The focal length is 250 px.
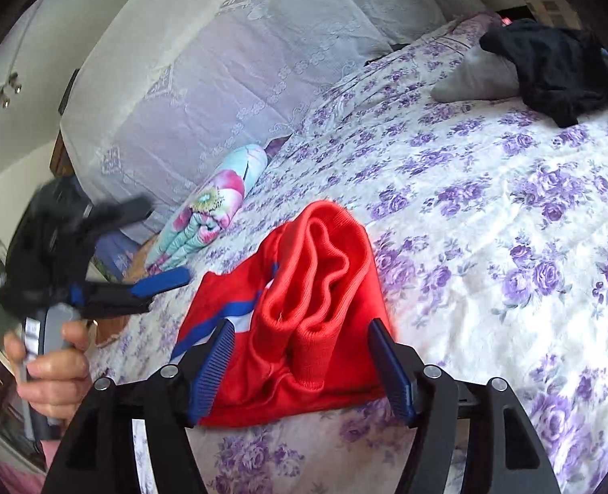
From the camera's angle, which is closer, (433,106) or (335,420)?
(335,420)

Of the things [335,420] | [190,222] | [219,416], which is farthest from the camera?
[190,222]

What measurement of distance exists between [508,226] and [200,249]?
2.162 feet

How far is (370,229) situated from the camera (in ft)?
0.742

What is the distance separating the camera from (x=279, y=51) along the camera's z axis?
626 millimetres

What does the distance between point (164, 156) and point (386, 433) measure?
1.126 m

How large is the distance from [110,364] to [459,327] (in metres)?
0.772

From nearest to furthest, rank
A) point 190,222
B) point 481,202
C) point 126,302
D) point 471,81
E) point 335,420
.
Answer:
point 335,420 < point 481,202 < point 126,302 < point 471,81 < point 190,222

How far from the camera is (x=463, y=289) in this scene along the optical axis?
0.120 m

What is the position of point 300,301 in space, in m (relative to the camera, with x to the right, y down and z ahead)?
(-0.001, 0.026, 0.115)

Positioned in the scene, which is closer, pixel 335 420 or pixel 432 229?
pixel 335 420

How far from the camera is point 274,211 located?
47.9 centimetres

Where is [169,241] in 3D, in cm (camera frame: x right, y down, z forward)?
(-39.9, -2.0, 66.1)

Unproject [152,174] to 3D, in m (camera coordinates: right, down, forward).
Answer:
(-0.680, -0.334, 0.934)

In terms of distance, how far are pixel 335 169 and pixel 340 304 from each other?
1.149 feet

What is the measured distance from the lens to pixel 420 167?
0.252 m

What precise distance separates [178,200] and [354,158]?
0.910 meters

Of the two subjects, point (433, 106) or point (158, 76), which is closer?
point (433, 106)

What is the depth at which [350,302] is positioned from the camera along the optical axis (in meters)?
0.123

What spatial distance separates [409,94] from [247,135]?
59.3 cm

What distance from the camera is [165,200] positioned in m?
1.029

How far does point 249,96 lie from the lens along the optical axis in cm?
75.3

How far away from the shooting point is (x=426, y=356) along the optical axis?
0.350 feet
